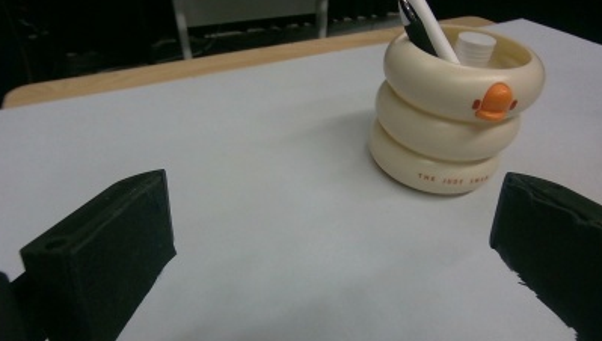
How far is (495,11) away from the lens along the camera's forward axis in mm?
1100

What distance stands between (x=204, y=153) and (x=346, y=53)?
0.267 m

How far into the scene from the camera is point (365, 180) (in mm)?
261

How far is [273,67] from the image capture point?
1.340ft

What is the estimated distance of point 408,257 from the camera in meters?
0.208

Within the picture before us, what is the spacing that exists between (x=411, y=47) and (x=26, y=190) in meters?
0.291

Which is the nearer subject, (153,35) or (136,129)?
(136,129)

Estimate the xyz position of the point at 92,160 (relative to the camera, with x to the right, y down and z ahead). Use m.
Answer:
(-0.171, -0.008, 0.267)

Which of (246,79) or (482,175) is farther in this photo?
(246,79)

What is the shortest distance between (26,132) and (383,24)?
261.7 centimetres

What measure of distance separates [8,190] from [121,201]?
244 mm

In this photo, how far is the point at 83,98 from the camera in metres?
0.337

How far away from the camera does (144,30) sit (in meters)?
1.469

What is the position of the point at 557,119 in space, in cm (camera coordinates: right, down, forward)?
(27.1, -5.3, 34.4)

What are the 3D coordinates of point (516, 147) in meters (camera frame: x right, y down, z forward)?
(0.201, -0.022, 0.303)

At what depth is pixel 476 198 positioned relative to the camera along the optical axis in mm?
250

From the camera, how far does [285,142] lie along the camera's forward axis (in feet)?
0.962

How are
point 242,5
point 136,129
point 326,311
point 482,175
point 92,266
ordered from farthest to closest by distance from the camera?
point 242,5
point 136,129
point 482,175
point 326,311
point 92,266

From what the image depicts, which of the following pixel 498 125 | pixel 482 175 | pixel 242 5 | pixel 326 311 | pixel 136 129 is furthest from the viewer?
pixel 242 5

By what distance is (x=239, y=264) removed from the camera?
0.200 m

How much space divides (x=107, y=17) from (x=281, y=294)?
1.727 meters

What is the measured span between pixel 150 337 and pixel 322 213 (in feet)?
0.415

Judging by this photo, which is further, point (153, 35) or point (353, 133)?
point (153, 35)
